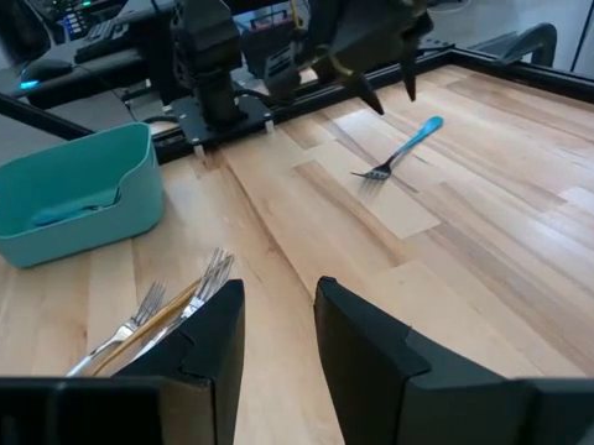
For the fingers to line up with the blue utensil at pixel (x=379, y=173), the hand should shift 12.9cm right.
The fingertips would draw level with the blue utensil at pixel (x=379, y=173) after a forward move of 32.2cm.
